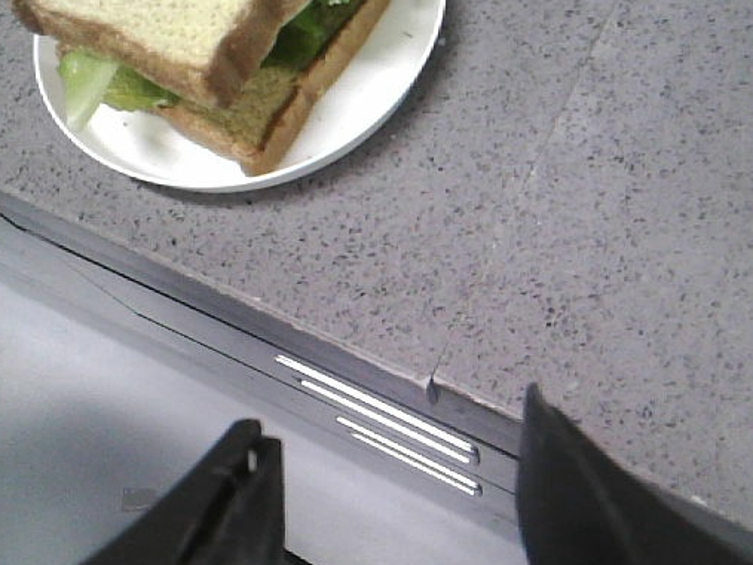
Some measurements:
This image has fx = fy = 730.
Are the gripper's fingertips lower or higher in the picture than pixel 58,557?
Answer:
higher
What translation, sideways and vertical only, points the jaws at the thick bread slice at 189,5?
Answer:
2.8 inches left; 2.6 inches up
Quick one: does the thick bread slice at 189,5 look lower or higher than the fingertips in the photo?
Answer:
higher
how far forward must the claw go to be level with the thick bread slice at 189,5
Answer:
7.0 inches
